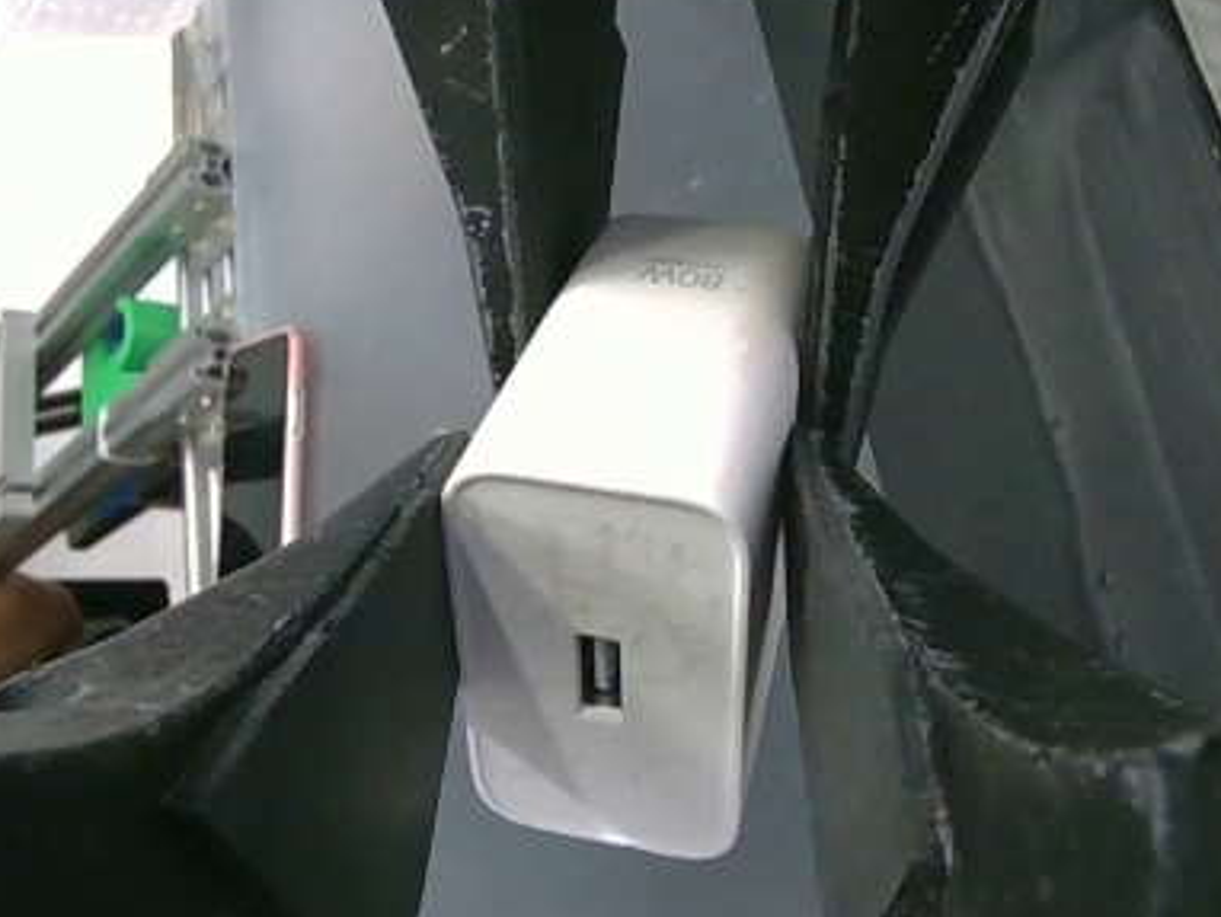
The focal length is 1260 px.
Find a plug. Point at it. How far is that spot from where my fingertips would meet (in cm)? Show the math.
Where the fingertips would meet: pixel (623, 462), depth ≈ 14.9 cm
Plug: pixel (631, 535), depth ≈ 12.1 cm
Forward = object depth - fingertip depth = 12.1 - 14.9 = -2.8 cm
Right of the fingertips ≈ 0.2 cm
Down from the fingertips ≈ 0.3 cm
Total distance = √(forward² + right² + down²) = √((-2.8)² + 0.2² + 0.3²) = 2.8 cm
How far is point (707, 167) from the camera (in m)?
0.427
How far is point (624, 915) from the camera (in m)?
0.404
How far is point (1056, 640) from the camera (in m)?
0.088
